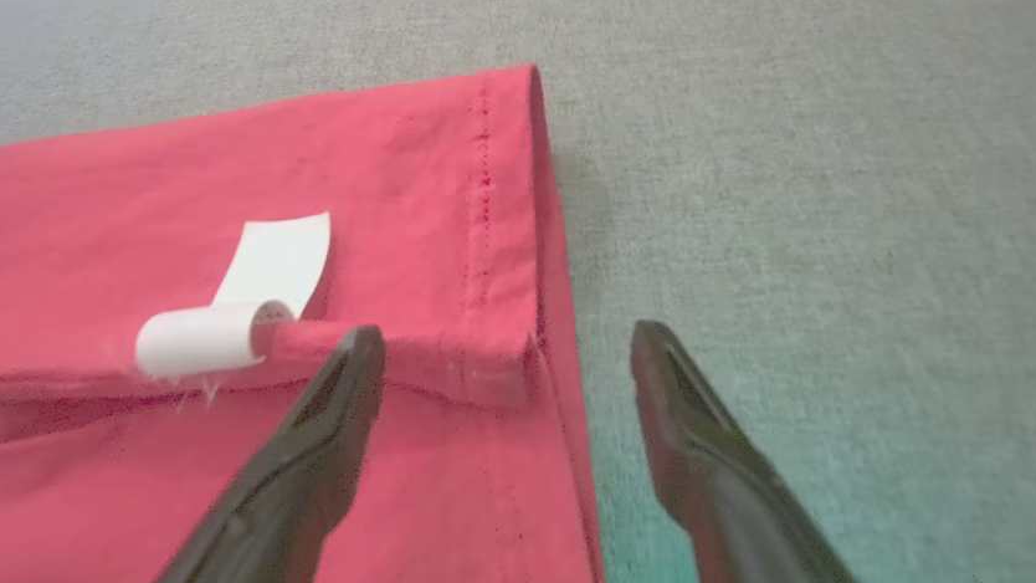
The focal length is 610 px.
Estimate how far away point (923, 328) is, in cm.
14.2
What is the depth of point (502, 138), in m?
0.156
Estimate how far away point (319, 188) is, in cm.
16.4
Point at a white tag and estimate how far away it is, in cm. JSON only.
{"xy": [194, 339], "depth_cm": 12.3}
